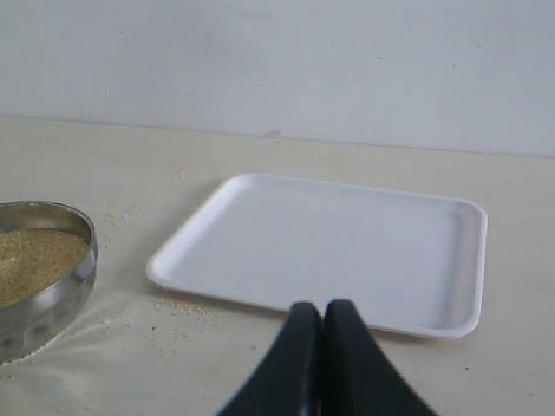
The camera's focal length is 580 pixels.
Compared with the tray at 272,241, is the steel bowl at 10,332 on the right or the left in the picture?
Left.
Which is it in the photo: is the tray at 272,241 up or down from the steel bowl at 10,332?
Up.
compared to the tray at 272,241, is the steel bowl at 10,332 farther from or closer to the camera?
Closer.
